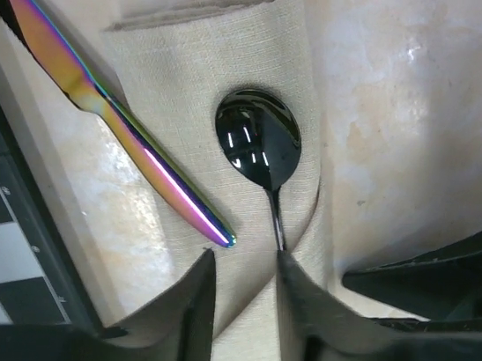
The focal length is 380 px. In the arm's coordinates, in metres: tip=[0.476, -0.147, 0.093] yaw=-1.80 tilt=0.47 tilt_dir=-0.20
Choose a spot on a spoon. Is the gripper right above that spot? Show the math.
Spoon: pixel (257, 129)
Spot straight below the gripper: (248, 203)
Offset right in the picture ~ 0.005 m
Offset up in the picture ~ 0.042 m
Picture right, in the arm's axes = (cos(yaw), sin(yaw)) = (cos(-1.80), sin(-1.80)) = (-0.227, -0.974)
Picture up, in the arm's axes = (-sin(yaw), cos(yaw)) = (0.974, -0.227)
Move = offset right * picture right + offset up * picture up = 0.005 * (-0.227, -0.974) + 0.042 * (0.974, -0.227) = (0.040, -0.014) m
Target = tip + move = (0.476, -0.147) + (0.040, -0.014) = (0.516, -0.161) m
Length of the move = sqrt(0.040**2 + (-0.014)**2) = 0.042 m
Lined up (within 0.02 m)? 0.042 >= 0.02, so no
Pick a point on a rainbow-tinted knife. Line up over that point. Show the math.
Rainbow-tinted knife: pixel (91, 92)
Spot straight below the gripper: (248, 203)
Offset right in the picture ~ -0.078 m
Offset up in the picture ~ 0.057 m
Picture right, in the arm's axes = (cos(yaw), sin(yaw)) = (cos(-1.80), sin(-1.80)) = (-0.227, -0.974)
Picture up, in the arm's axes = (-sin(yaw), cos(yaw)) = (0.974, -0.227)
Move = offset right * picture right + offset up * picture up = -0.078 * (-0.227, -0.974) + 0.057 * (0.974, -0.227) = (0.073, 0.063) m
Target = tip + move = (0.476, -0.147) + (0.073, 0.063) = (0.549, -0.084) m
Length of the move = sqrt(0.073**2 + 0.063**2) = 0.096 m
Lined up before moving (within 0.02 m)? 0.096 >= 0.02, so no
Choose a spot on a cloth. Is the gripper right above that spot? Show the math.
Cloth: pixel (189, 53)
Spot straight below the gripper: (248, 203)
Offset right in the picture ~ -0.026 m
Offset up in the picture ~ 0.075 m
Picture right, in the arm's axes = (cos(yaw), sin(yaw)) = (cos(-1.80), sin(-1.80)) = (-0.227, -0.974)
Picture up, in the arm's axes = (-sin(yaw), cos(yaw)) = (0.974, -0.227)
Move = offset right * picture right + offset up * picture up = -0.026 * (-0.227, -0.974) + 0.075 * (0.974, -0.227) = (0.079, 0.008) m
Target = tip + move = (0.476, -0.147) + (0.079, 0.008) = (0.555, -0.139) m
Length of the move = sqrt(0.079**2 + 0.008**2) = 0.079 m
Lined up (within 0.02 m)? 0.079 >= 0.02, so no
